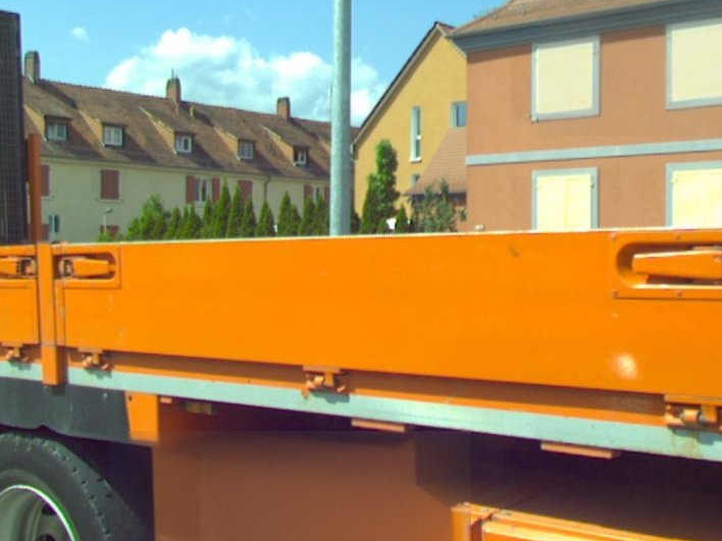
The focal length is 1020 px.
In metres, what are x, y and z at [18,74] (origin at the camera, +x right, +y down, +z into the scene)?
(-2.46, -1.36, 7.11)

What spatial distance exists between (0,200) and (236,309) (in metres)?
5.05

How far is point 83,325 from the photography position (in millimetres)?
2873

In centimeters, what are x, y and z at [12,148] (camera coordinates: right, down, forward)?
(-249, -84, 707)

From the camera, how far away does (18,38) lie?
23.2 ft

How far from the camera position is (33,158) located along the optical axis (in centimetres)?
715

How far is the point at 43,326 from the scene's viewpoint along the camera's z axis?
9.89ft

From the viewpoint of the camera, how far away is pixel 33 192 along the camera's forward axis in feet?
23.4

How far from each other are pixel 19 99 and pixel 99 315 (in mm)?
4858

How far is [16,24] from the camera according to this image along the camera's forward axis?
6.96 m

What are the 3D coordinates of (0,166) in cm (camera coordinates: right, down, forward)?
(-256, -71, 702)

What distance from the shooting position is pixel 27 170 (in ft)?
23.2

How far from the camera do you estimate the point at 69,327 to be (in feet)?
9.55

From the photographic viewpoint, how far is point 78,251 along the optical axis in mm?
2899
